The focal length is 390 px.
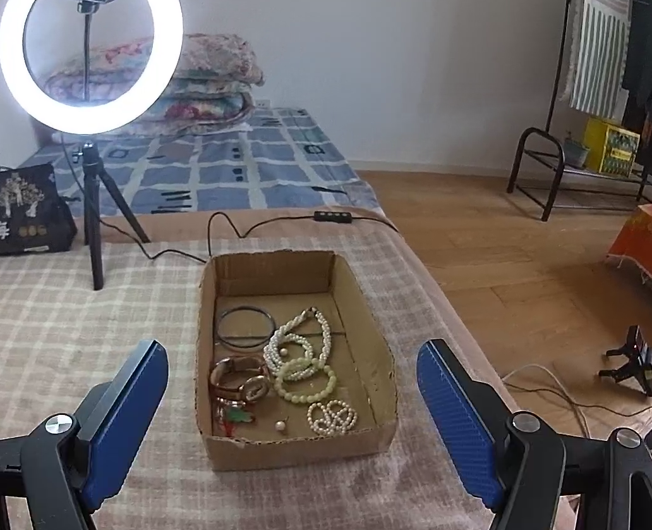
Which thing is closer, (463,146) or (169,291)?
(169,291)

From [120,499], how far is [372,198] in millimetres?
738

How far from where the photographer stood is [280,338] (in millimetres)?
428

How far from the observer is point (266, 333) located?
0.44m

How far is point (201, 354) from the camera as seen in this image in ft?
1.14

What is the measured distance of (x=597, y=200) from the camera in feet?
6.36

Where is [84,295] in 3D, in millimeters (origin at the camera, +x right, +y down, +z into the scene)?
(-330, 46, 462)

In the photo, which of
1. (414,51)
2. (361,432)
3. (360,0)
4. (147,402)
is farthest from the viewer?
(414,51)

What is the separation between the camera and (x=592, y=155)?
166.0 cm

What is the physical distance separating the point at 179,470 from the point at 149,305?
24.1 cm

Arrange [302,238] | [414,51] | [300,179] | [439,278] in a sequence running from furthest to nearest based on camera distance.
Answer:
[414,51] > [439,278] > [300,179] > [302,238]

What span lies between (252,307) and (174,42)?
0.34 metres

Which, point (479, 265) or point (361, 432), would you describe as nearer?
point (361, 432)

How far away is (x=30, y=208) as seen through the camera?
0.48 meters

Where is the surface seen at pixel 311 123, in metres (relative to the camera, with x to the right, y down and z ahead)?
(-0.048, -0.526, 1.387)

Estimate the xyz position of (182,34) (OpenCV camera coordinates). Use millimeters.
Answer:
(-164, -268, 373)

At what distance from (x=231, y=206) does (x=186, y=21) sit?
44.70 inches

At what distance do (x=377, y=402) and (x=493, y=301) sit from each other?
0.86 m

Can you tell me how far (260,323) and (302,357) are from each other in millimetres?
71

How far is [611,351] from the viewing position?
891mm

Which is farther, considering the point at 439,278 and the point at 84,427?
the point at 439,278

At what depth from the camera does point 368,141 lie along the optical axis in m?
1.82

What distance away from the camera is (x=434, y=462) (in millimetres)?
327
